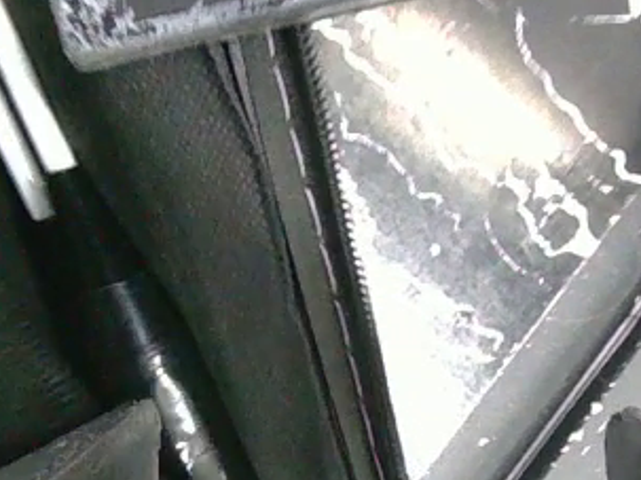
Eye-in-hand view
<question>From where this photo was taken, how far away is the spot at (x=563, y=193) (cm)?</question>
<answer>It's 33.0 centimeters away.</answer>
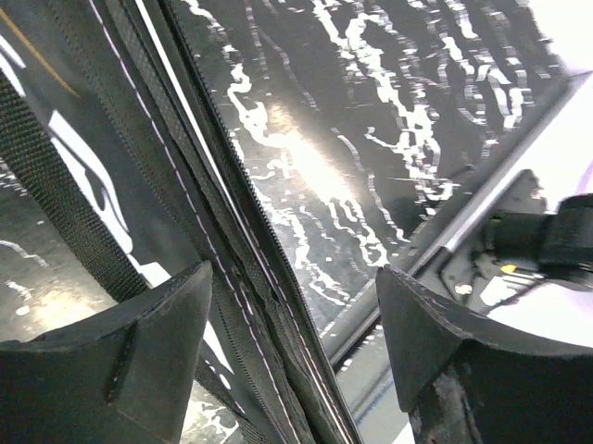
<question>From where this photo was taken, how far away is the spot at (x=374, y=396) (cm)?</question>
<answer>It's 38.5 centimeters away.</answer>
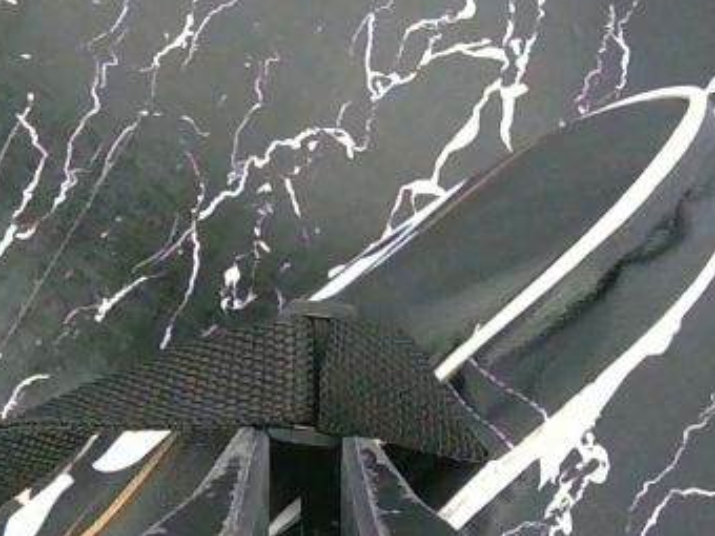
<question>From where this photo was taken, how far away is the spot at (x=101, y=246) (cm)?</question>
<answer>It's 34.7 centimeters away.</answer>
